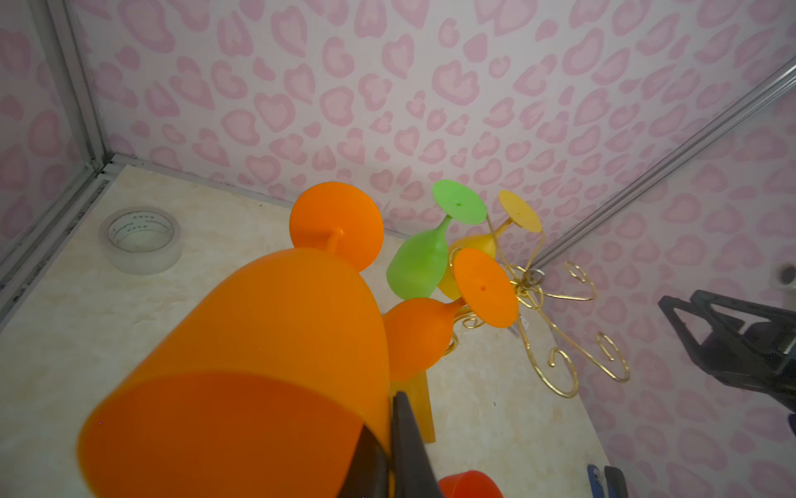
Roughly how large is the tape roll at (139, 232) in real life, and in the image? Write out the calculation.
True span ≈ 10.6 cm
Opposite edges: (139, 206), (141, 274)
Span in pixels = √((141 - 139)² + (274 - 206)²) = 68 px
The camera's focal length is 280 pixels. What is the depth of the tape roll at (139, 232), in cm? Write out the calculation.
Depth = focal length · true span / span in pixels = 280 · 10.6 / 68 = 43.6 cm
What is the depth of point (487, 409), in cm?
59.1
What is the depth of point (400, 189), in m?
0.70
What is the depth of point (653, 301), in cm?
70.0
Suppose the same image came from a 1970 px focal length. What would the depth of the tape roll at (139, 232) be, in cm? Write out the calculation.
Depth = focal length · true span / span in pixels = 1970 · 10.6 / 68 = 307.1 cm
